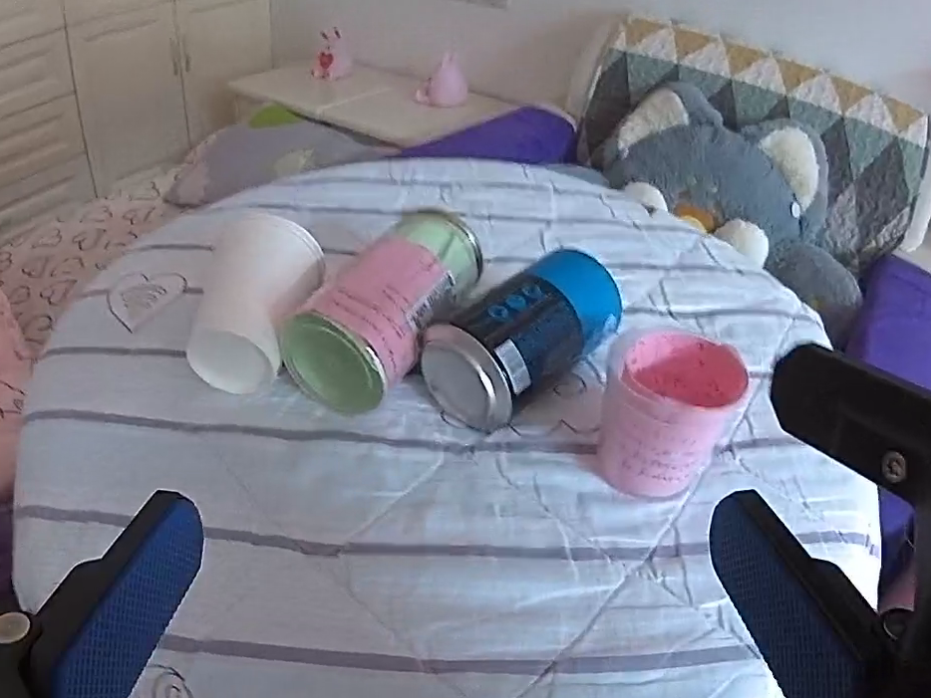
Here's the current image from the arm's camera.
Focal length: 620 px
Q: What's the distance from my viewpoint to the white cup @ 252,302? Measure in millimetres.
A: approx. 330 mm
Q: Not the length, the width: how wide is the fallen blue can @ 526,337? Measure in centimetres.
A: approx. 6.2 cm
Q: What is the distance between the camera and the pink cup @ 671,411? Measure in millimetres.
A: approx. 256 mm
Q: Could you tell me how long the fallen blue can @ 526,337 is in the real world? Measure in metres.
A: approx. 0.128 m
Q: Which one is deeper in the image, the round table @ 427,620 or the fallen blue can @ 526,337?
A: the fallen blue can
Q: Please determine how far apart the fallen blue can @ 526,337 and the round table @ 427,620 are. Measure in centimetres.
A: approx. 14.9 cm
